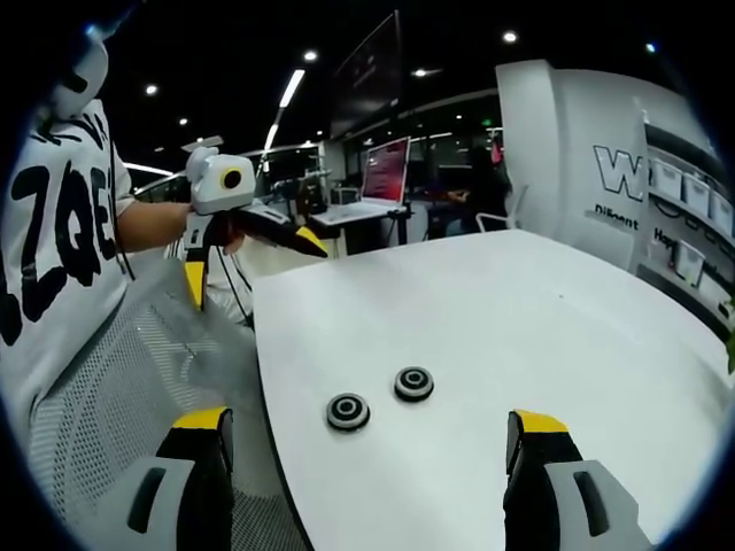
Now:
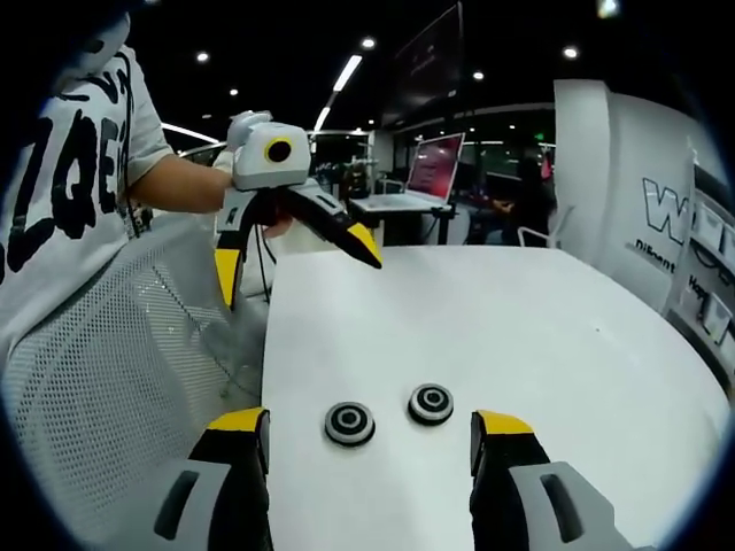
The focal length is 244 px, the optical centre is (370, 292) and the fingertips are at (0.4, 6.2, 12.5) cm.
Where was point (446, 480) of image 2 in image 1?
[440, 450]
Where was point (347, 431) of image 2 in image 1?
[346, 417]
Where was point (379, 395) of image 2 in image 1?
[367, 383]
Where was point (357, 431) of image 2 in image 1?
[355, 416]
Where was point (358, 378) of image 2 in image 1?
[346, 372]
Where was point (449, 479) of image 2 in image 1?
[443, 449]
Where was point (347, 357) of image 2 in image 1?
[333, 357]
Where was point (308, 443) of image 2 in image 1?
[314, 433]
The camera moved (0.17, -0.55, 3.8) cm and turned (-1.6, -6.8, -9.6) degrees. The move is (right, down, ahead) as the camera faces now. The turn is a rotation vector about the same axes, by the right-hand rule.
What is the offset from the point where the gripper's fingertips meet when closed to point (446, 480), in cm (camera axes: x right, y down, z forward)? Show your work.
Match in image 1: (440, 450)
Lens distortion: too large to triangulate
Depth by eye ≈ 15.0 cm
Right of the camera ≈ 6.3 cm
Down from the camera ≈ 15.6 cm
From the fingertips = (right, down, depth) - fingertips = (6.3, 15.6, 15.0) - (0.4, 6.2, 12.5) = (5.9, 9.4, 2.5) cm
Between the fingers? no
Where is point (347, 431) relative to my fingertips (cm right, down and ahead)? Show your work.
Match in image 1: (346, 417)
Lens distortion: too large to triangulate
Depth by eye ≈ 17.8 cm
Right of the camera ≈ -1.9 cm
Down from the camera ≈ 11.5 cm
From the fingertips = (right, down, depth) - fingertips = (-1.9, 11.5, 17.8) - (0.4, 6.2, 12.5) = (-2.3, 5.3, 5.3) cm
Between the fingers? no
